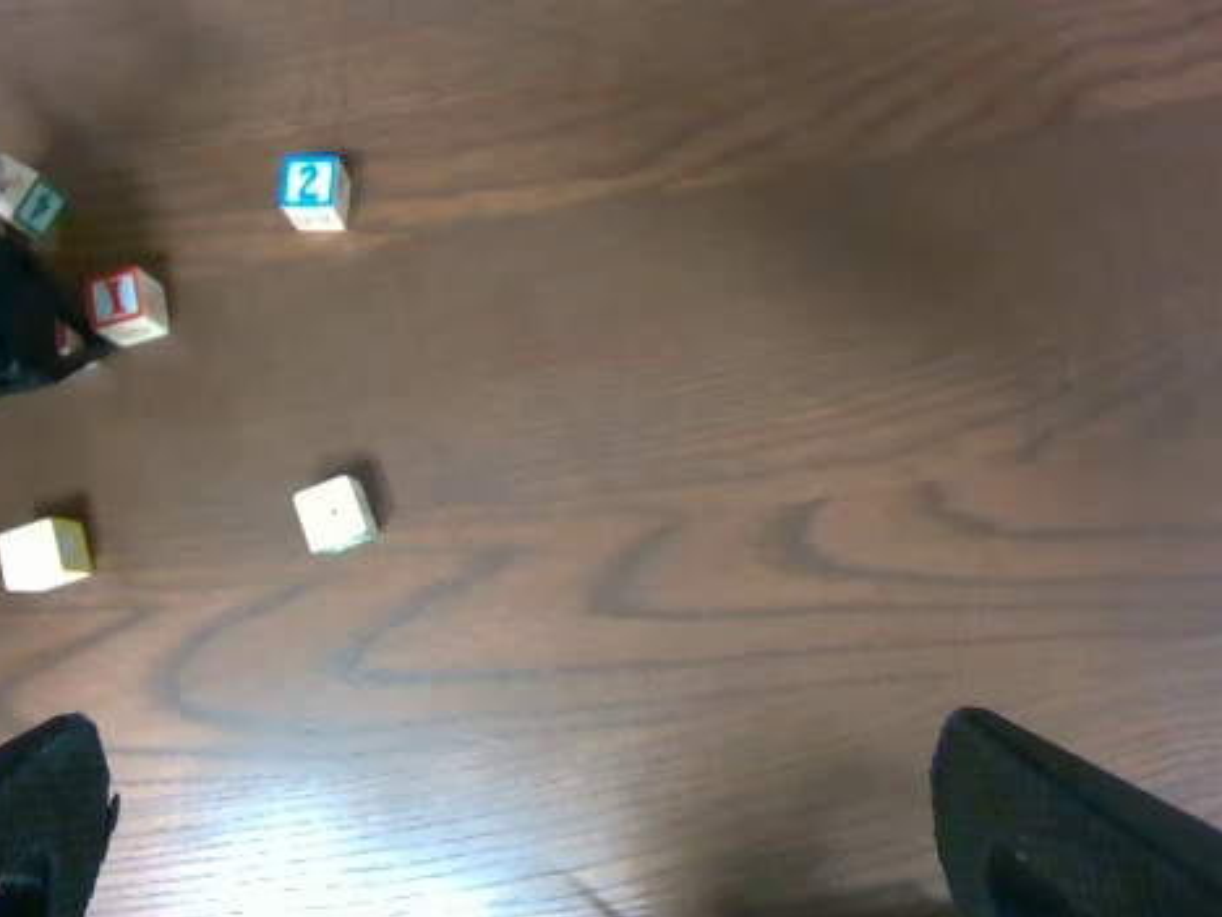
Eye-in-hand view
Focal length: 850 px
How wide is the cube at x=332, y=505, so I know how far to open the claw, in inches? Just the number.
1.3
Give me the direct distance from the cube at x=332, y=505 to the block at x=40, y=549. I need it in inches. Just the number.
6.0
